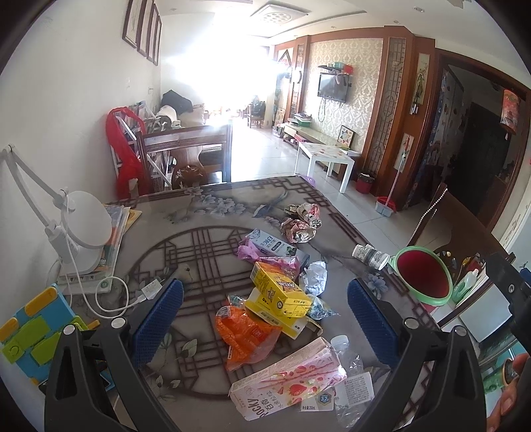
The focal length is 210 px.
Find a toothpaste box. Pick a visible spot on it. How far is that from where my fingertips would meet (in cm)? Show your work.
Where the fingertips would meet: pixel (265, 277), depth ≈ 13.1 cm
Toothpaste box: pixel (268, 243), depth ≈ 46.7 cm
Forward = object depth - fingertip depth = 46.7 - 13.1 = 33.6 cm
Right of the fingertips ≈ 0.7 cm
Down from the fingertips ≈ 1.0 cm
Distance = √(forward² + right² + down²) = √(33.6² + 0.7² + 1.0²) = 33.6 cm
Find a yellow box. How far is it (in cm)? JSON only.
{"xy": [281, 293], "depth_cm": 30.1}
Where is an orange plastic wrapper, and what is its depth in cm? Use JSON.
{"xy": [251, 338], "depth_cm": 29.5}
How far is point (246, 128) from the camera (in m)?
4.58
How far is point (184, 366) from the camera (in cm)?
26.3
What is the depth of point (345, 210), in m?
2.08
